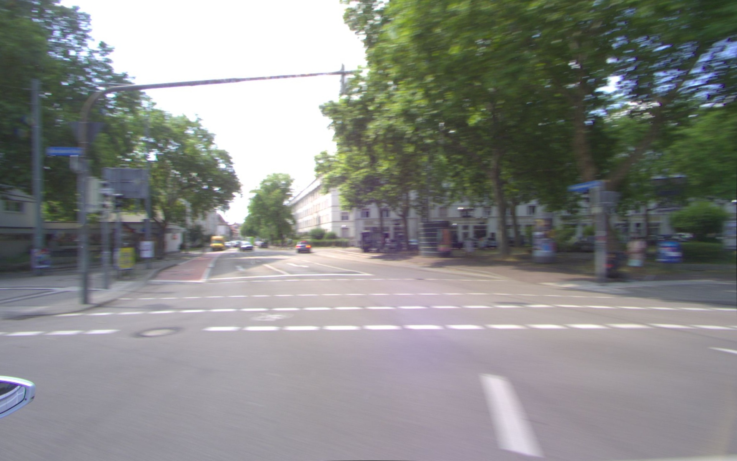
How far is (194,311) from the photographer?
8404 millimetres

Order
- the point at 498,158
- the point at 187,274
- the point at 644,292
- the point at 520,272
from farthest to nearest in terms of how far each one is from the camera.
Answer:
the point at 498,158 → the point at 187,274 → the point at 520,272 → the point at 644,292

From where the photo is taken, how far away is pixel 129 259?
15509mm

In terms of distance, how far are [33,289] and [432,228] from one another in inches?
929

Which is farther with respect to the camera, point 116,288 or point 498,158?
point 498,158

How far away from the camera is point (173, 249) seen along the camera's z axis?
59.3 metres

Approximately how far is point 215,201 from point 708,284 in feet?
174

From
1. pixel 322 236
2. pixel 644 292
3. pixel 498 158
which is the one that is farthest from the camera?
pixel 322 236

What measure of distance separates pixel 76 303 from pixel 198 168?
37556 mm

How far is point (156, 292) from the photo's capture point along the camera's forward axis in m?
12.2

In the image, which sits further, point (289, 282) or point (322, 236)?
point (322, 236)

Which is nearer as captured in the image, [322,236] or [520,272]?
[520,272]

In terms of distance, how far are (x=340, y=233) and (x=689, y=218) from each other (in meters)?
55.2

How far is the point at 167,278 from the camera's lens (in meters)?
16.4

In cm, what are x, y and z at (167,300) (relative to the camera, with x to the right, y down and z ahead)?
(-559, 167, 1047)

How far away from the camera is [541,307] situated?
27.4ft

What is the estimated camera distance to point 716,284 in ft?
39.1

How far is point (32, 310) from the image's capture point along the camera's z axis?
362 inches

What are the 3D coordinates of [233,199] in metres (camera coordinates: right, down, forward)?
(-17.67, -4.74, 49.14)

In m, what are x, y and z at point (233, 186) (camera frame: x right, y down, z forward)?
(-17.26, -6.20, 47.89)

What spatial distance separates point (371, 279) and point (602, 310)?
833 cm

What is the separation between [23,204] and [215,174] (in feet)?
73.6

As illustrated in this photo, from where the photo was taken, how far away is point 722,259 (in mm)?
18233
